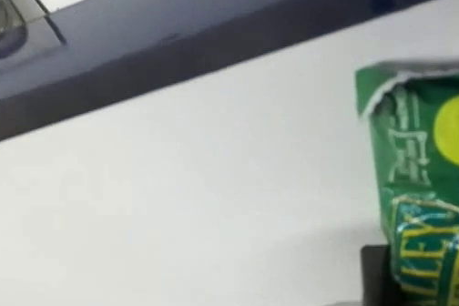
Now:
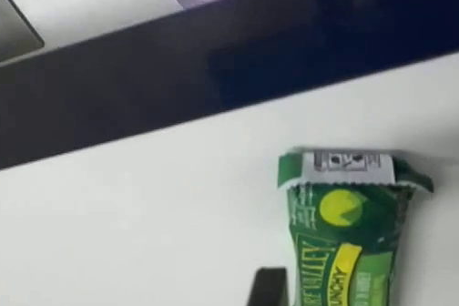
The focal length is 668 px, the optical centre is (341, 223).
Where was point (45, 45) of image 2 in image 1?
hidden
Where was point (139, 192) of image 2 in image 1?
[181, 174]
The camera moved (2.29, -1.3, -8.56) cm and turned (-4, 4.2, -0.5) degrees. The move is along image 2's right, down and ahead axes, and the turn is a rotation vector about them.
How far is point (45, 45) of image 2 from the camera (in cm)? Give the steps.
In image 1: hidden, so can't triangulate
Depth by eye ~ 98.1 cm
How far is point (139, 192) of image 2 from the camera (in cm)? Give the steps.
In image 1: (181, 174)
Lens distortion: small
Without the rotation = (181, 174) rotated by (4, -4.2, 0.5) degrees = (127, 124)
Shift in y = 124 - 192 = -68 px
Pixels from centre = 124 - 223 = -99 px
Depth = (focal length * move down - pixels from centre * move ahead) / shift = (668 * (-1.3) - (-99) * (-8.56)) / (-68) = (-868.4 - 847.44) / (-68) = -1715.84 / (-68) = 25.2 cm
